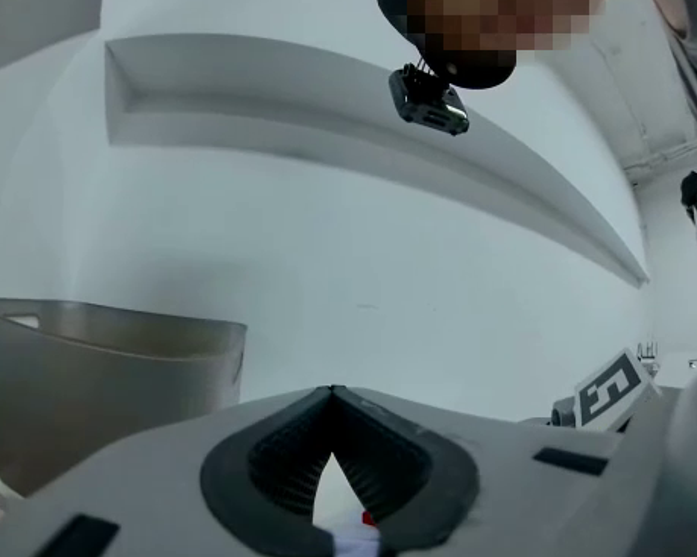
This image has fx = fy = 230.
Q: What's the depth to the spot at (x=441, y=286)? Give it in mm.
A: 506 millimeters
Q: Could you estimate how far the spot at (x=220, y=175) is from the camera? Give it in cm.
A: 36.1 centimeters
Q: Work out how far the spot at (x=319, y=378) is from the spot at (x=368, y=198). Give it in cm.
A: 36.7 centimeters
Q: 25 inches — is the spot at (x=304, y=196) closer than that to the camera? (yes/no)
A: Yes
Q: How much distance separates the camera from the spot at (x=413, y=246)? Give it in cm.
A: 48.9 centimeters
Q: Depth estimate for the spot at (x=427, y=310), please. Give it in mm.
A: 486 millimeters
